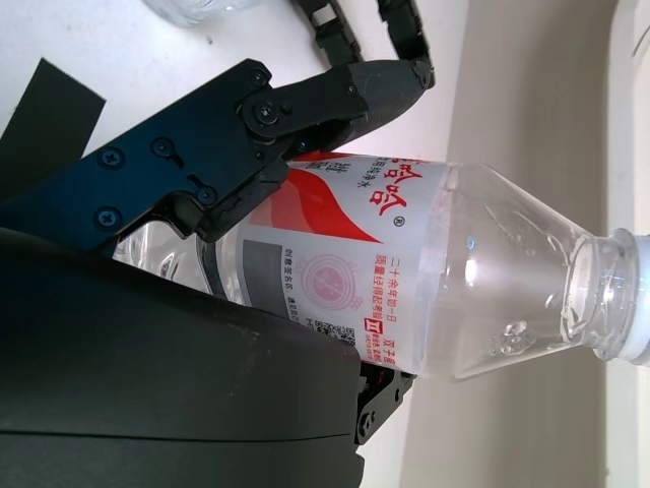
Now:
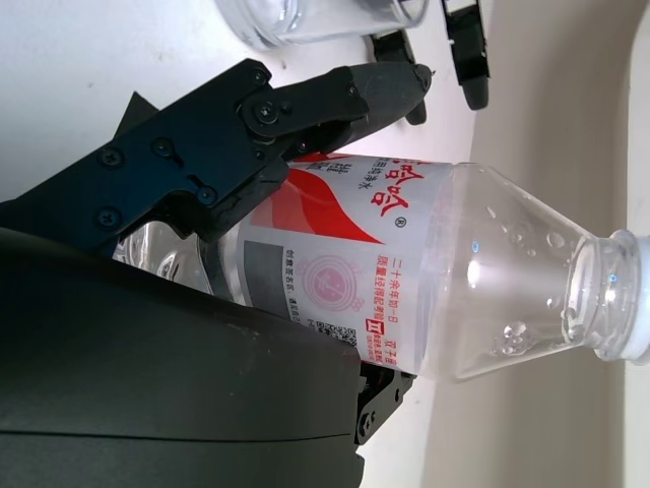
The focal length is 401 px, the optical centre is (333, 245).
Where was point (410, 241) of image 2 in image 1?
moved
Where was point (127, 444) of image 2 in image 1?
on the gripper
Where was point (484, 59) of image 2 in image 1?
[421, 38]
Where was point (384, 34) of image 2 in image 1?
[324, 21]
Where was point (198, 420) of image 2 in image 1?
on the gripper
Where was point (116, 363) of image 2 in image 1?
on the gripper
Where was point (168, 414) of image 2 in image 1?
on the gripper
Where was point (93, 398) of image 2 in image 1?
on the gripper
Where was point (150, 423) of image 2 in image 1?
on the gripper
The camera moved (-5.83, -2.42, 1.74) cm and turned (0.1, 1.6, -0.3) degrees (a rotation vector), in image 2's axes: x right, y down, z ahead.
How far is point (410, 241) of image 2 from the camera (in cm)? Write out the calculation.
Match in image 1: it moved, so can't triangulate
Depth by eye ≈ 8.9 cm
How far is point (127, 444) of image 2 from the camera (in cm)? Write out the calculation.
Match in image 1: it moves with the camera, so can't triangulate
Depth by eye ≈ 5.4 cm
